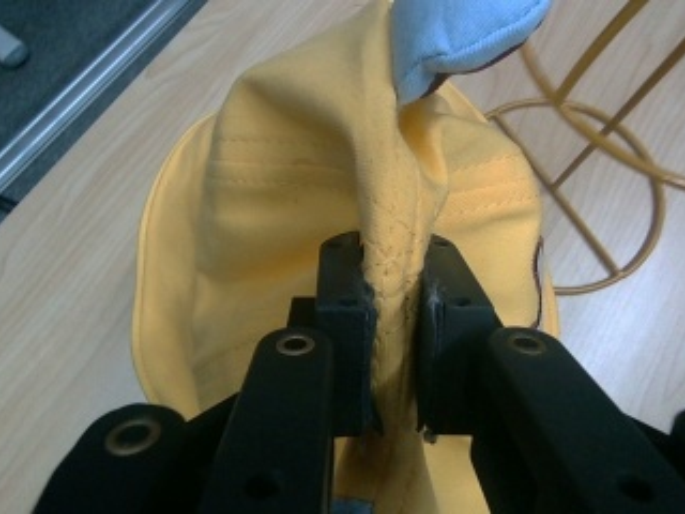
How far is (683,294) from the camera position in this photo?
32.5 cm

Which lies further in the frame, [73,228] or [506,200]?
[73,228]

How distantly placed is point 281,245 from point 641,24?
0.42 metres

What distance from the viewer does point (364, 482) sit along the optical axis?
9.4cm

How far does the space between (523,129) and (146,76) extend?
320 mm

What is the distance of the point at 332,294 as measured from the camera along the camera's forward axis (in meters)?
0.08

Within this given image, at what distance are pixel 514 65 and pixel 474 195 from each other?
0.995ft

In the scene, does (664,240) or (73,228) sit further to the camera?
(73,228)

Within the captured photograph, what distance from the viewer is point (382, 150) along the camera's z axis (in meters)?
0.09

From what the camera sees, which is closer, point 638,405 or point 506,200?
point 506,200

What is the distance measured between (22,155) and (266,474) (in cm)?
132.1

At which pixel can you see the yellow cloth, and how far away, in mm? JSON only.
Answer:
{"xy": [390, 290], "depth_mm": 89}

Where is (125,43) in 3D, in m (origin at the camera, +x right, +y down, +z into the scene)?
(-0.555, -0.544, 1.177)

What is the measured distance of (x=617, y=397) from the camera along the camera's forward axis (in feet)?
1.01

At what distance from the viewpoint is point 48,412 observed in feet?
1.07

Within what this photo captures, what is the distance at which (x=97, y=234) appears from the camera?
0.36 metres

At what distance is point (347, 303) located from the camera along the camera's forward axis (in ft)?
0.27

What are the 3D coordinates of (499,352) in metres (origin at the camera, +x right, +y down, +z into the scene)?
(0.024, 0.014, 0.071)
